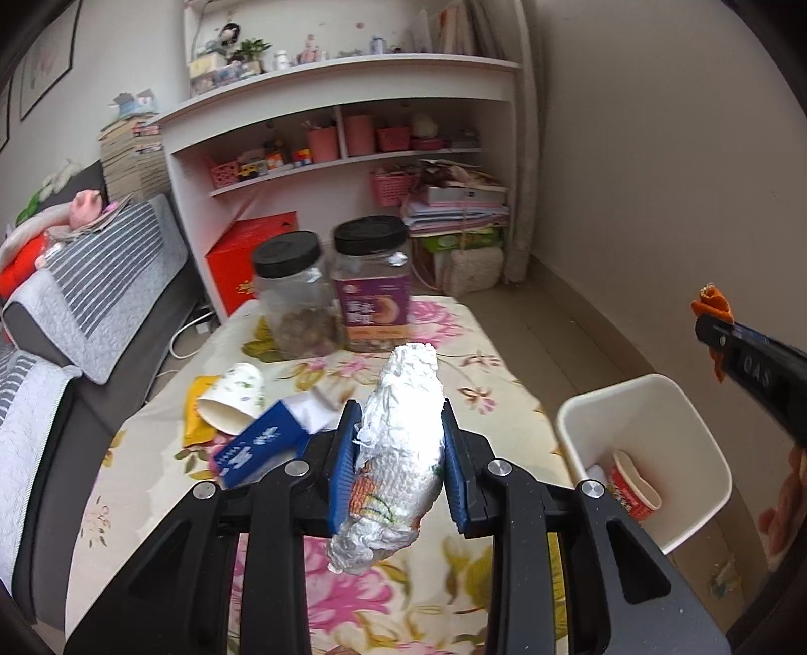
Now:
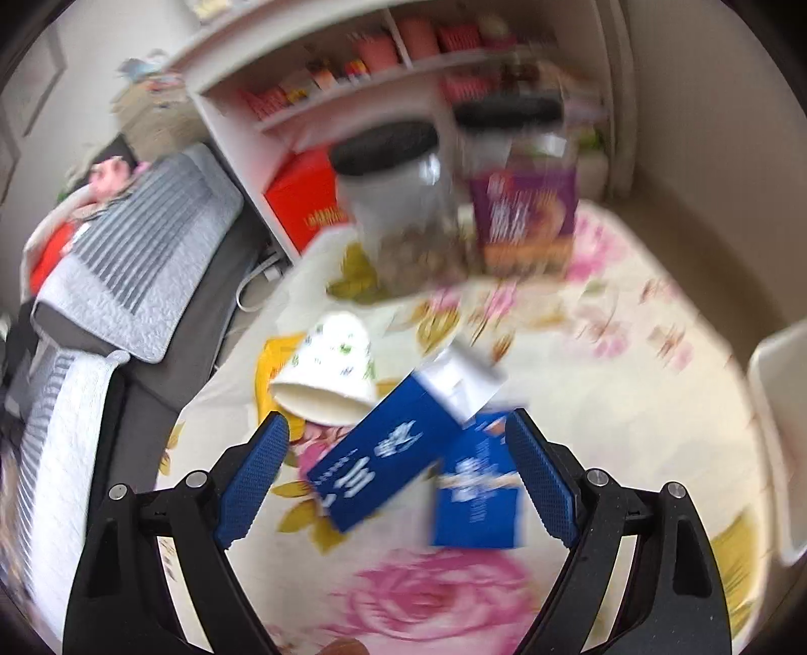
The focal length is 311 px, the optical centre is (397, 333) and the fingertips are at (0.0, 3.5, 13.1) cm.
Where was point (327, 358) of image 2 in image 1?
[234, 389]
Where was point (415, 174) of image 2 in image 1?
[302, 274]
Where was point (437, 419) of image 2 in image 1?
[291, 426]
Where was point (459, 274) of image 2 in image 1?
[330, 346]
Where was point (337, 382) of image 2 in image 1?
[238, 404]
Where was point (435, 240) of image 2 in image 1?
[314, 321]
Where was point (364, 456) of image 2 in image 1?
[247, 445]
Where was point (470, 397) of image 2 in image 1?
[317, 420]
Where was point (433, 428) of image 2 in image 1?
[288, 431]
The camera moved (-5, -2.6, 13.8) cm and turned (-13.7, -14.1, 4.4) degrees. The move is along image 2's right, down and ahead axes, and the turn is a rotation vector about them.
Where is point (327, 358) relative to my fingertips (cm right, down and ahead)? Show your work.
Match in image 1: (234, 389)
Lens distortion: too large to triangulate
Depth ≈ 22.8 cm
Right of the camera = (x − centre x) × depth / focal length = (327 − 397) × 22.8 / 311 = -5.1 cm
Down from the camera = (y − centre y) × depth / focal length = (358 − 333) × 22.8 / 311 = 1.8 cm
From the fingertips = (right, down, depth) − fingertips = (-5.1, 1.8, 22.8) − (0.0, 3.5, 13.1) = (-5.1, -1.7, 9.7) cm
If I closed now, would that point be between the fingertips? no
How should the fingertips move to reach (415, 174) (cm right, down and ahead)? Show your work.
Match in image 1: (302, 274)
Lens distortion: too large to triangulate
Depth ≈ 21.2 cm
Right of the camera ≈ 1.4 cm
Down from the camera ≈ -12.0 cm
From the fingertips = (right, down, depth) − fingertips = (1.4, -12.0, 21.2) − (0.0, 3.5, 13.1) = (1.4, -15.5, 8.1) cm
If I closed now, would that point be between the fingertips? no
